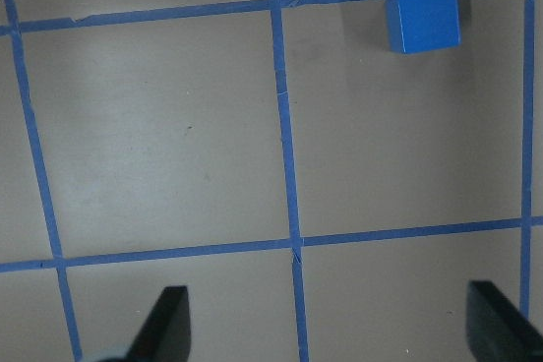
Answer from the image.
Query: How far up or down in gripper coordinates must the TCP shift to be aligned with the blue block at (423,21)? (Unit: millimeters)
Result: 122 up
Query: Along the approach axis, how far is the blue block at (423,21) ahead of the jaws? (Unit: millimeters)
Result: 238
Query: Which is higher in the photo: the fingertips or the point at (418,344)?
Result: the fingertips
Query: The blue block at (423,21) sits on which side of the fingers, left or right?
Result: right
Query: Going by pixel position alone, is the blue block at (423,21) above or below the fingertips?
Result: above
